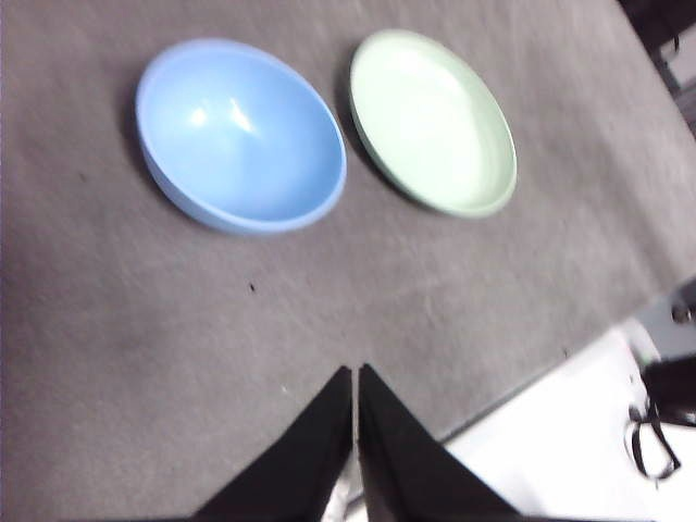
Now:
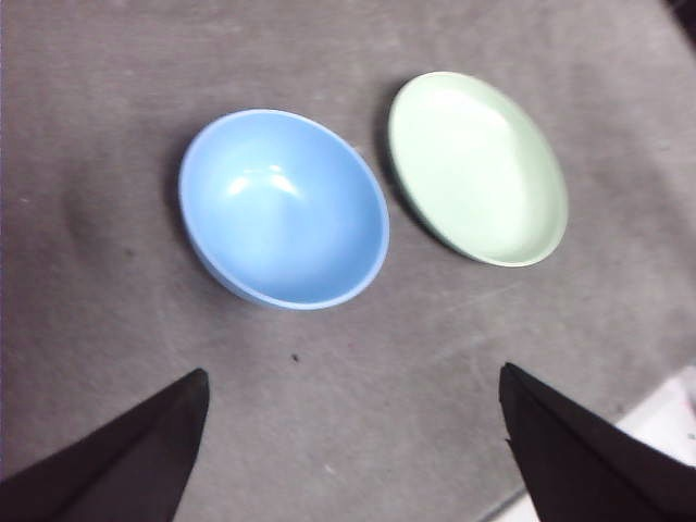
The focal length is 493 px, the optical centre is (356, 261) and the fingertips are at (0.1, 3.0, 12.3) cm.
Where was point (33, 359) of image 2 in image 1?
out of view
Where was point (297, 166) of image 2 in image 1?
[256, 104]
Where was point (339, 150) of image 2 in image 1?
[298, 87]
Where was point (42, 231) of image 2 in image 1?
out of view
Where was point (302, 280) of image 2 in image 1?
[260, 206]
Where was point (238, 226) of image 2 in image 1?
[196, 157]
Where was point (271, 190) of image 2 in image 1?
[230, 126]
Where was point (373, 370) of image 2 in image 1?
[330, 303]
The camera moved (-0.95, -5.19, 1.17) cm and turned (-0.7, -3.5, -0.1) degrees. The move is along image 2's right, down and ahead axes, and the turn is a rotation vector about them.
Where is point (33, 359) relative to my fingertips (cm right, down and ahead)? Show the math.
Match in image 1: out of view, so can't triangulate
Estimated depth ≈ 26.5 cm
Right of the camera ≈ -17.2 cm
Down from the camera ≈ 5.2 cm
Offset = (right, down, depth) - fingertips = (-17.2, 5.2, 26.5) - (0.1, 3.0, 12.3) = (-17.3, 2.2, 14.2) cm
Would closing now pinch that exact spot? no
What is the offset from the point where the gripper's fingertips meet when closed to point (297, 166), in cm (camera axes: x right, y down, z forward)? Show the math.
Match in image 1: (256, 104)
Lens distortion: small
Corrected for the turn = (256, 104) rotated by (0.7, 3.5, 0.1) degrees = (287, 99)
Parallax in y = 99 - 166 = -67 px
Pixels from centre = 99 - 261 = -162 px
Depth = (focal length * move down - pixels from centre * move ahead) / parallax = (493 * (-5.19) - (-162) * 1.17) / (-67) = (-2558.67 - (-189.54)) / (-67) = -2369.13 / (-67) = 35.4 cm
Right of the camera = (x - centre x) * depth / focal length = (297 - 356) * 35.4 / 493 = -4.2 cm
Down from the camera = (y - centre y) * depth / focal length = (166 - 261) * 35.4 / 493 = -6.8 cm
Offset = (right, down, depth) - fingertips = (-4.2, -6.8, 35.4) - (0.1, 3.0, 12.3) = (-4.3, -9.8, 23.1) cm
Would closing now pinch that exact spot? no
